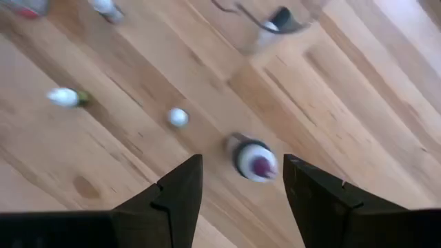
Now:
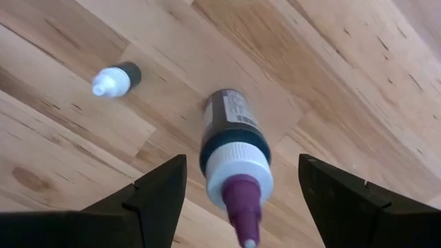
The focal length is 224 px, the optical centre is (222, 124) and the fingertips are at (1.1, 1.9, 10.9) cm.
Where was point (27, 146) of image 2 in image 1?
[95, 160]
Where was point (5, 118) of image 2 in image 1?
[89, 137]
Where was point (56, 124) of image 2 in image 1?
[122, 146]
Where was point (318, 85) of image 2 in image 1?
[296, 136]
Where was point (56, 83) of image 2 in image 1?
[132, 118]
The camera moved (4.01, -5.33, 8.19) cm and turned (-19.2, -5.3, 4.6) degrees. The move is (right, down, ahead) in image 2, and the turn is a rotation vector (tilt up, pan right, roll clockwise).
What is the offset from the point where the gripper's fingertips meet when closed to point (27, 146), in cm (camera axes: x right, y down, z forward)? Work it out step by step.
Match in image 1: (95, 160)
Lens distortion: small
Corrected for the turn = (95, 160) rotated by (19.2, 5.3, -4.6) degrees = (122, 93)
Shift in x = 122 - 27 = 95 px
Pixels from centre = 122 - 222 = -100 px
Depth = (focal length · move right - pixels from centre · move ahead) / shift = (224 · 4.01 - (-100) · 8.19) / 95 = (898.24 - (-819)) / 95 = 1717.24 / 95 = 18.1 cm
Right of the camera ≈ -16.0 cm
Down from the camera ≈ 1.8 cm
From the fingertips = (right, down, depth) - fingertips = (-16.0, 1.8, 18.1) - (1.1, 1.9, 10.9) = (-17.1, -0.1, 7.2) cm
Between the fingers? no
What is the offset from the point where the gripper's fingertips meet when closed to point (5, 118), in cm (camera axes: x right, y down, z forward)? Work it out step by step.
Match in image 1: (89, 137)
Lens distortion: small
Corrected for the turn = (89, 137) rotated by (19.2, 5.3, -4.6) degrees = (111, 71)
Shift in x = 111 - 5 = 106 px
Pixels from centre = 111 - 222 = -111 px
Depth = (focal length · move right - pixels from centre · move ahead) / shift = (224 · 4.01 - (-111) · 8.19) / 106 = (898.24 - (-909.09)) / 106 = 1807.33 / 106 = 17.1 cm
Right of the camera ≈ -16.8 cm
Down from the camera ≈ -0.5 cm
From the fingertips = (right, down, depth) - fingertips = (-16.8, -0.5, 17.1) - (1.1, 1.9, 10.9) = (-17.9, -2.4, 6.2) cm
Between the fingers? no
